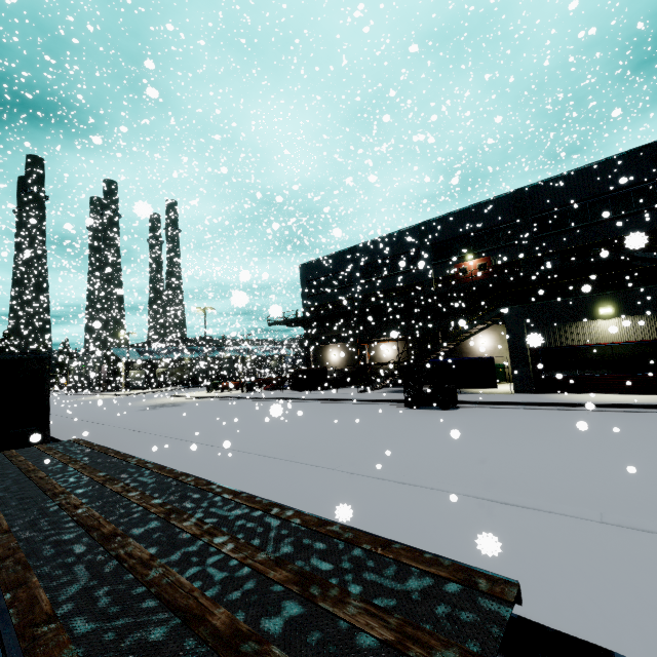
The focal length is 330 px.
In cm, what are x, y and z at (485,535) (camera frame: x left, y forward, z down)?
(-105, 220, 138)

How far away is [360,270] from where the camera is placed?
35.7 meters

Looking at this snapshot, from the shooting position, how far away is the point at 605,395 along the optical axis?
1551cm

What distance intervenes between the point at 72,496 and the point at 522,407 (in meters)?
16.6

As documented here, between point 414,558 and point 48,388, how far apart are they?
11973 millimetres

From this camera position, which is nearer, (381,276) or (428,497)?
(428,497)

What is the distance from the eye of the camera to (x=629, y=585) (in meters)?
3.48

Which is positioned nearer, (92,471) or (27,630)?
(27,630)

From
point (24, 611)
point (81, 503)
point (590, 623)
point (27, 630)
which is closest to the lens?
point (27, 630)

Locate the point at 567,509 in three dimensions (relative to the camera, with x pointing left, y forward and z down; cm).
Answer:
(-372, 512, 282)

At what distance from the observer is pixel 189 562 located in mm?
2598

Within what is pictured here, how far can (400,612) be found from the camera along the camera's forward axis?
1.93m

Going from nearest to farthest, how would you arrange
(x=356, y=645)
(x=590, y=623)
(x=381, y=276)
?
(x=356, y=645) < (x=590, y=623) < (x=381, y=276)

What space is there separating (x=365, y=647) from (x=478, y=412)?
50.2ft

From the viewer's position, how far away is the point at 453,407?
670 inches

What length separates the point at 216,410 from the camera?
23.7 m

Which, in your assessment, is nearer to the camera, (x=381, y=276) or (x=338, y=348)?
(x=381, y=276)

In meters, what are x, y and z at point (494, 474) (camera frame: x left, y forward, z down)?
(-3.81, 7.56, 3.37)

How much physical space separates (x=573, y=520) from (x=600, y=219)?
25805mm

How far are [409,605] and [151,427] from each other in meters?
19.5

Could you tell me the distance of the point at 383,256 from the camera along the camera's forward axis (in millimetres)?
33812

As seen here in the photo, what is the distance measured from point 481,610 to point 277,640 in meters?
1.17

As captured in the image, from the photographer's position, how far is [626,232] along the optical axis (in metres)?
21.8
